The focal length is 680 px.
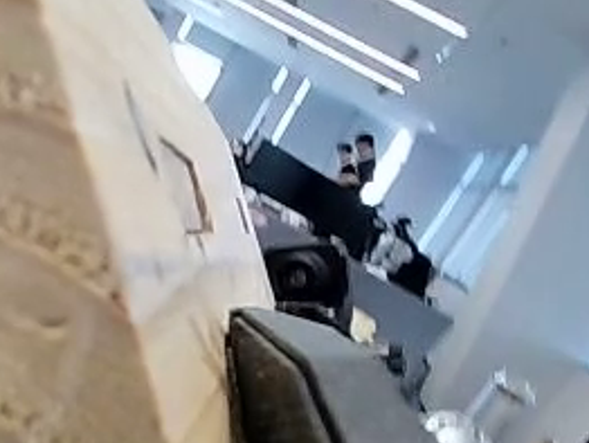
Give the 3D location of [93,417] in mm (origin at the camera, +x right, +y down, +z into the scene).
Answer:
(-17, 17, 55)

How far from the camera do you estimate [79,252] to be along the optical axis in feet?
0.188

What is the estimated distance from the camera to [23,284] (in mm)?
57

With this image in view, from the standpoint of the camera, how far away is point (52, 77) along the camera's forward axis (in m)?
0.059

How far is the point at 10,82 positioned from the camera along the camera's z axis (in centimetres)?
5.9

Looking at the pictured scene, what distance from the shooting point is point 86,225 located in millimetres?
58

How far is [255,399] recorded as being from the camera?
77mm

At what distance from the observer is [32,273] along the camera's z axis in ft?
0.187

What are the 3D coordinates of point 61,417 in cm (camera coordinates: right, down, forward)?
(-2.0, 1.7, 5.5)

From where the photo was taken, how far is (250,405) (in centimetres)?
7.7

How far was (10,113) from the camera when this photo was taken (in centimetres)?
5.8
